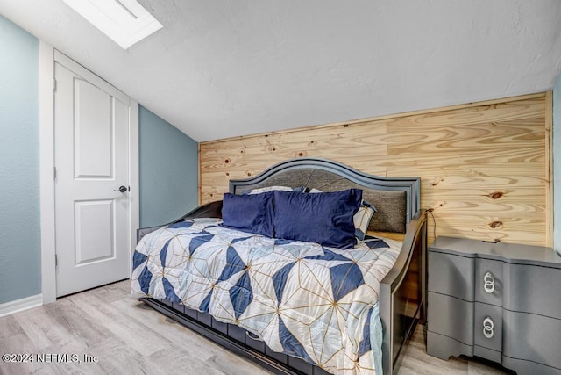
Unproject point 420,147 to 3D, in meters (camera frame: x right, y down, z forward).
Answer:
(1.00, -0.29, 1.83)

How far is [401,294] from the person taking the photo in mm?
1146

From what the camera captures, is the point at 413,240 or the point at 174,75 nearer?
the point at 413,240

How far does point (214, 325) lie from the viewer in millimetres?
1534

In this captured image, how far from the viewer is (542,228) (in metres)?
1.48

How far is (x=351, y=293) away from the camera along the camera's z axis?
1.06 meters

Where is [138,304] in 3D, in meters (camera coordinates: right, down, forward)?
(-1.11, 0.91, 2.02)

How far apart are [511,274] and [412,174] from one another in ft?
2.75

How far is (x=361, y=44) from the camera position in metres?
1.46

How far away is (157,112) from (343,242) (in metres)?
2.38

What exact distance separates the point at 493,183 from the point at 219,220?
7.14 ft

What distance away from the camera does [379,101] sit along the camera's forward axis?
1834 mm

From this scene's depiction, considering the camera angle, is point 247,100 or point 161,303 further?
point 247,100

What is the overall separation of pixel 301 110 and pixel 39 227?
230 cm

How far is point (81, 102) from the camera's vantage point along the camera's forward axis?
2.24 meters

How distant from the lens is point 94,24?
178 centimetres

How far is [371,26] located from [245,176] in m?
1.83

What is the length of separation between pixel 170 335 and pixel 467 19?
2347 millimetres

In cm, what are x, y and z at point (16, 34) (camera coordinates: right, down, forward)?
(-197, -114, 192)

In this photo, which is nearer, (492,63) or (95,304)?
(492,63)

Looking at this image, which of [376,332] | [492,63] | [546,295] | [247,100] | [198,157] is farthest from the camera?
[198,157]

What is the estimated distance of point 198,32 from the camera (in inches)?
64.1

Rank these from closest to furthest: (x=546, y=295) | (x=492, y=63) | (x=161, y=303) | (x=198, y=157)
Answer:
(x=546, y=295) → (x=492, y=63) → (x=161, y=303) → (x=198, y=157)
